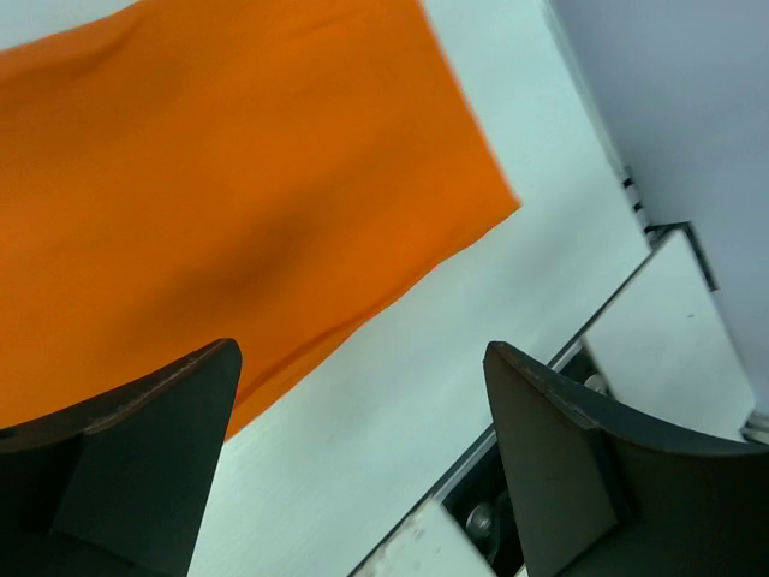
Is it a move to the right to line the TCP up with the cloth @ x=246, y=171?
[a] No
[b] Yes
a
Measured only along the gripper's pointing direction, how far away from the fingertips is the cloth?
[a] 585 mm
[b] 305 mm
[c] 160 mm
c
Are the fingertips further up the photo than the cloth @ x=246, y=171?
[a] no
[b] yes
a
